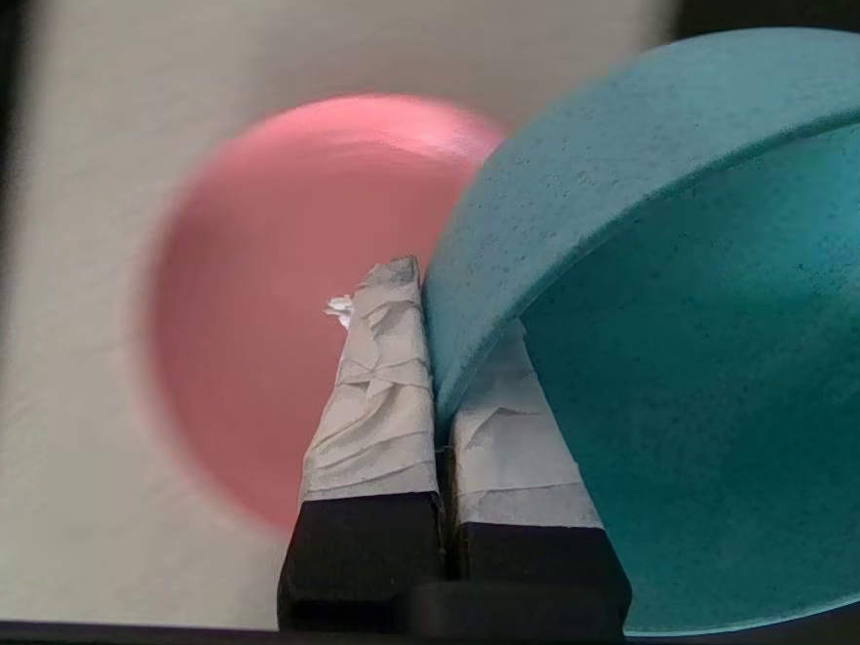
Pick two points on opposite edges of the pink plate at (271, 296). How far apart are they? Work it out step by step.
Real size ≈ 18.0 cm
Opposite edges: (186, 454), (379, 96)
Size in pixels = sqrt((379 - 186)^2 + (454 - 96)^2) = 407 px
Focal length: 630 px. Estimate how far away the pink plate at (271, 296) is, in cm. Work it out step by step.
Depth = focal length * real size / size in pixels = 630 * 18.0 / 407 = 27.9 cm
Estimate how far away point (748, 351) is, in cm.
18.0
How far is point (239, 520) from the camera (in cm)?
31.4
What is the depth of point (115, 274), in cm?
30.8
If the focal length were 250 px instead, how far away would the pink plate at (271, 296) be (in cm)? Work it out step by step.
Depth = focal length * real size / size in pixels = 250 * 18.0 / 407 = 11.1 cm
